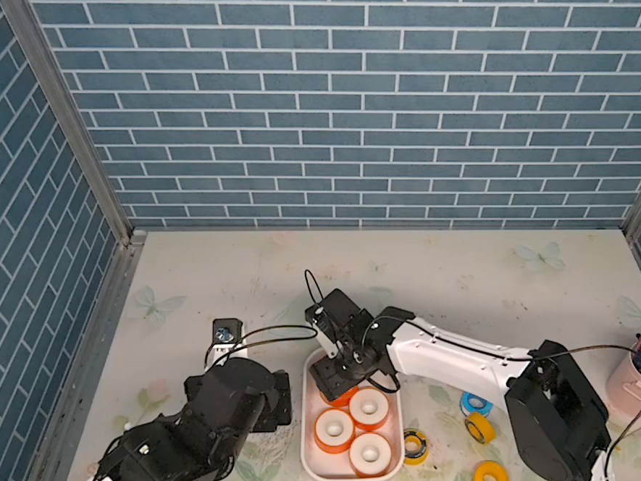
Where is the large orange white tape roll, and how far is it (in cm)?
(334, 429), 91.9 cm
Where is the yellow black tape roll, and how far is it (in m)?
(415, 442), 0.908 m
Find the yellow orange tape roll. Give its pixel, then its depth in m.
(489, 479), 0.874 m
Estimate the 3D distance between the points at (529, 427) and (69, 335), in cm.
90.3
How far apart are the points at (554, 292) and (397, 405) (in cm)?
47.0
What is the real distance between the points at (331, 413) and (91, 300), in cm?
60.3
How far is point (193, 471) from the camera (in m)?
0.499
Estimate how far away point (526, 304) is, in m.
1.104
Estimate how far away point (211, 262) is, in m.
1.181
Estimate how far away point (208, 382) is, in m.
0.527
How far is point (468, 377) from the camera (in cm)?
59.7
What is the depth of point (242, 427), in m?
0.549
